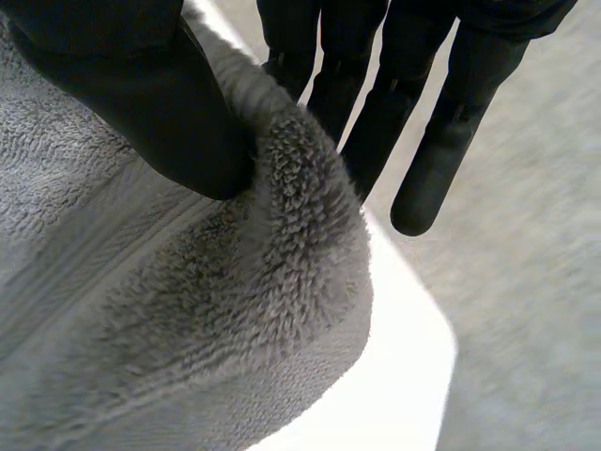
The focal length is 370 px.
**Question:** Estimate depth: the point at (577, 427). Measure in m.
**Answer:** 0.609 m or so.

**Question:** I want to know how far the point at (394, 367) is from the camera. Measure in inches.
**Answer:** Estimated at 19.2 in.

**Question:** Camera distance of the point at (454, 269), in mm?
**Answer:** Depth: 623 mm.

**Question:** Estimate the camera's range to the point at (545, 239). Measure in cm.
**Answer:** I'd estimate 54.9 cm.

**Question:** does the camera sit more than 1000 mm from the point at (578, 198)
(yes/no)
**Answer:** No

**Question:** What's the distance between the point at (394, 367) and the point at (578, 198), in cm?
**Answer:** 35.1 cm or so.

